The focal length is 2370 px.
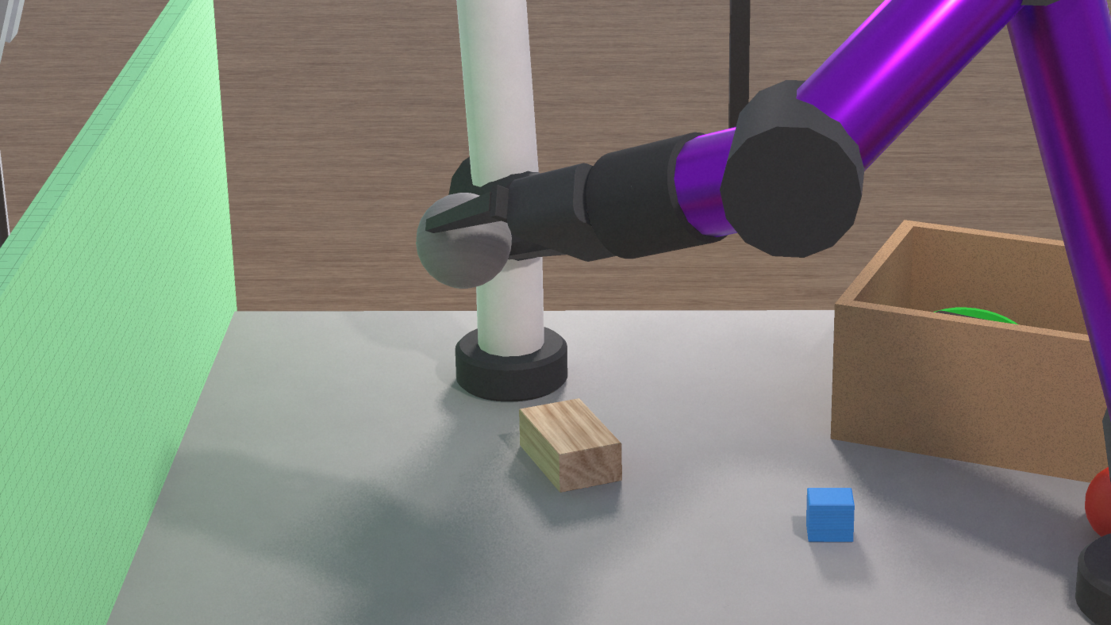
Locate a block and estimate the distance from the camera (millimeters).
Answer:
(570, 445), 1861 millimeters

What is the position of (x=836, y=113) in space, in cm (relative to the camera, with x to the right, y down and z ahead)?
(17.0, -12.0, 143.2)

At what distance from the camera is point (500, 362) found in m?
2.01

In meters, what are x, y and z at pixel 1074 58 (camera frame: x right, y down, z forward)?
(0.329, -0.161, 1.505)

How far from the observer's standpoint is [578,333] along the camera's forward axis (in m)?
2.15

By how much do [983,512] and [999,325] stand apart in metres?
0.15

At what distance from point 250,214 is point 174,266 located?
305.4cm

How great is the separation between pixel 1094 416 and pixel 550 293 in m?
2.74

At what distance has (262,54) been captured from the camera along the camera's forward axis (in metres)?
6.02

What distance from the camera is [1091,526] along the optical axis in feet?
5.79

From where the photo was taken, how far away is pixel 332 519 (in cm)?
182.6

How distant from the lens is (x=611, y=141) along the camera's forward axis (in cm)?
534.7

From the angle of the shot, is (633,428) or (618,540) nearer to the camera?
(618,540)

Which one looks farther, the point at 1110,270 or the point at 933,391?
the point at 933,391

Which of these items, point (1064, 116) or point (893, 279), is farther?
point (893, 279)

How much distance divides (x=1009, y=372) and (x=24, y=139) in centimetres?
393.3

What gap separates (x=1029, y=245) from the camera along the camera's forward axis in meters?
2.01

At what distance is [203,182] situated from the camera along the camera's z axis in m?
2.06
